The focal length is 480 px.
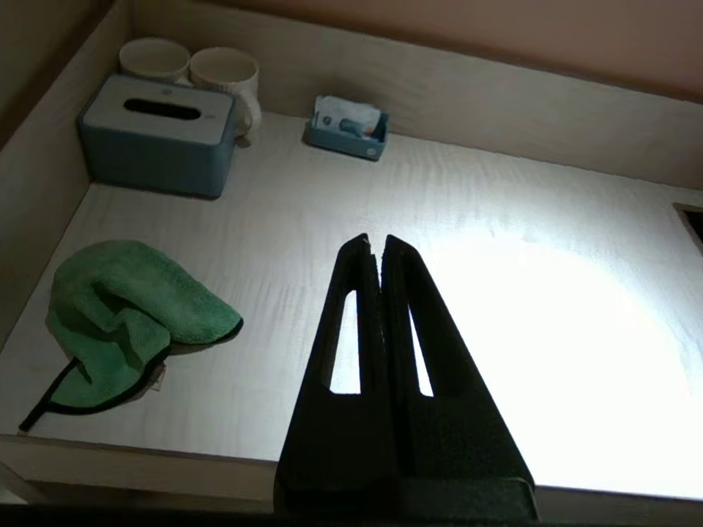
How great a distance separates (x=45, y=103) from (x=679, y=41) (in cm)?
79.9

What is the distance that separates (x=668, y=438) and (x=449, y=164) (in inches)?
18.15

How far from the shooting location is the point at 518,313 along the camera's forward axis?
23.57 inches

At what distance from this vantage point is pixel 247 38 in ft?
2.131

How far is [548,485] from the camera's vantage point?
0.472m

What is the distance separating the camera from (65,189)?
51.3cm

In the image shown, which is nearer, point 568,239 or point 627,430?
point 627,430

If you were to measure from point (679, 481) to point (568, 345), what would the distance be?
6.88 inches

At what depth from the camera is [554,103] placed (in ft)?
2.389

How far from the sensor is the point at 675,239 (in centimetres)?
76.0

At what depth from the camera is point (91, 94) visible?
0.544 meters

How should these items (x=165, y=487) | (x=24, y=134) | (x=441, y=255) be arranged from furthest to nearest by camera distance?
1. (x=441, y=255)
2. (x=165, y=487)
3. (x=24, y=134)

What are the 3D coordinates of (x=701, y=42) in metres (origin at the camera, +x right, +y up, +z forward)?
(0.485, 0.306, 0.674)

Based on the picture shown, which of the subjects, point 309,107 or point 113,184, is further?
point 309,107

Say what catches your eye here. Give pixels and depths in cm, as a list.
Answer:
- tissue box [156,132]: 52.6 cm
- cloth [119,321]: 42.9 cm
- counter [522,307]: 60.5 cm

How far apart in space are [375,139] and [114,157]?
355 mm

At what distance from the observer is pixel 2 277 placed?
418 mm

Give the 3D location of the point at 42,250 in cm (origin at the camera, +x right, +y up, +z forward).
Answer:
(-32.7, 1.4, 48.7)
